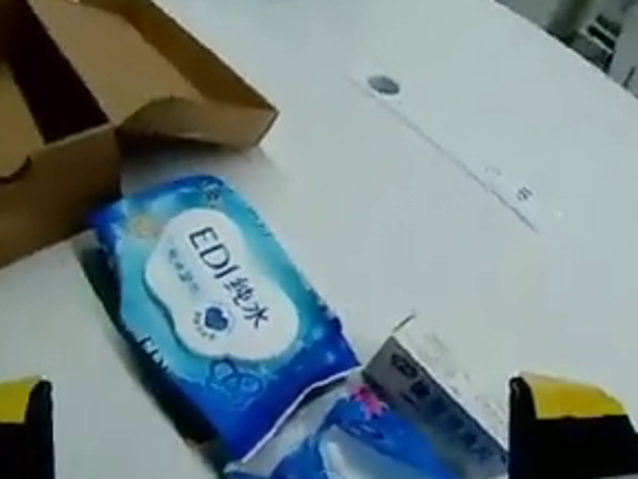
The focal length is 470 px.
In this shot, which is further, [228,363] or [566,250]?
[566,250]

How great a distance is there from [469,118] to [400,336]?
0.37 m

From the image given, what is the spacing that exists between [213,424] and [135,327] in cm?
7.2

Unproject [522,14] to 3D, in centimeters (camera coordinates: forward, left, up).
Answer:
(266.9, -141.4, 146.7)

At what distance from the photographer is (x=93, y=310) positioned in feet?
0.96

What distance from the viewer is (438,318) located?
1.158 feet

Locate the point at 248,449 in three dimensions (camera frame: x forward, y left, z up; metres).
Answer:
(0.232, 0.036, -0.114)

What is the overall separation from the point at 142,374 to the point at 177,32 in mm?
359

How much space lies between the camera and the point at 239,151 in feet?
1.37

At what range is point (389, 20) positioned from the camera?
2.231 ft

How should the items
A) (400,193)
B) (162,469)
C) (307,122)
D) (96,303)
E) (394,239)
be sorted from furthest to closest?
(307,122) → (400,193) → (394,239) → (96,303) → (162,469)

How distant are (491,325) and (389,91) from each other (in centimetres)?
31.1

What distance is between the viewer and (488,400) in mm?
249

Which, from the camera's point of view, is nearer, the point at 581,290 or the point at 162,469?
the point at 162,469

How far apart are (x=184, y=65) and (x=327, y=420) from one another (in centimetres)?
37.8

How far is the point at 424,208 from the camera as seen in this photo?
425mm

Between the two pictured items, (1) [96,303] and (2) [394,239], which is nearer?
(1) [96,303]

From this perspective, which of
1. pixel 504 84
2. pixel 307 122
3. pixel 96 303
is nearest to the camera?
pixel 96 303

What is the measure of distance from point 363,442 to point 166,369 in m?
0.11

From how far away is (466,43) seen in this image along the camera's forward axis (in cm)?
69.4

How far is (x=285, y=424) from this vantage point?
0.791 ft

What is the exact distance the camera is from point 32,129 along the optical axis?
0.37 m

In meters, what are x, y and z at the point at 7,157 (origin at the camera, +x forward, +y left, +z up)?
(0.343, 0.276, 0.066)
